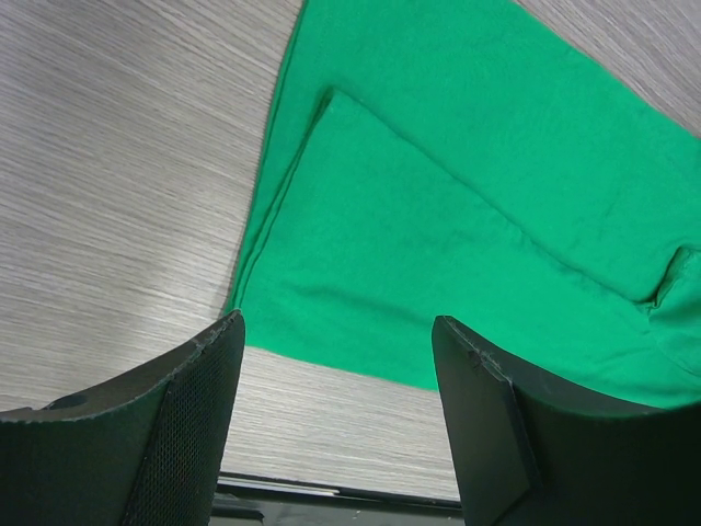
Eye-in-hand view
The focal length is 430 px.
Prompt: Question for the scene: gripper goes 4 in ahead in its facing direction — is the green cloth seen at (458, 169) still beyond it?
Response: Yes

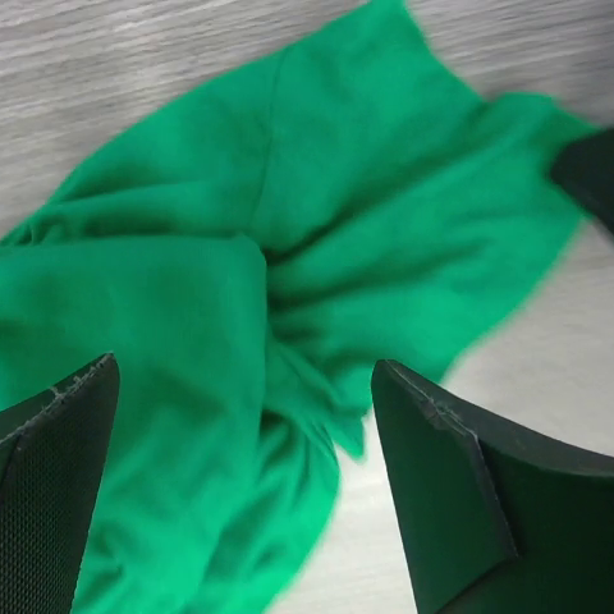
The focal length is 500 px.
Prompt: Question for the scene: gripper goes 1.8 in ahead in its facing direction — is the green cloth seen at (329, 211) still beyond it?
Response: Yes

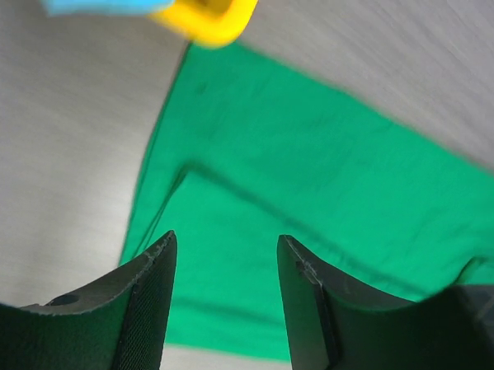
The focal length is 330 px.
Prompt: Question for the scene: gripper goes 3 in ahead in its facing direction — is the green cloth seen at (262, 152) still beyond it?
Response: Yes

